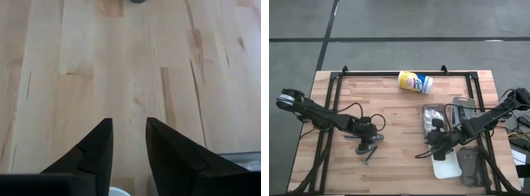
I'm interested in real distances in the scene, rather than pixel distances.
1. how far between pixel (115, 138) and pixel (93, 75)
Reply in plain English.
Close to 0.084 m.
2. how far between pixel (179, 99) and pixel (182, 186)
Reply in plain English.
Close to 0.219 m.
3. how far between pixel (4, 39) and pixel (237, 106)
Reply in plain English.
Close to 0.315 m.
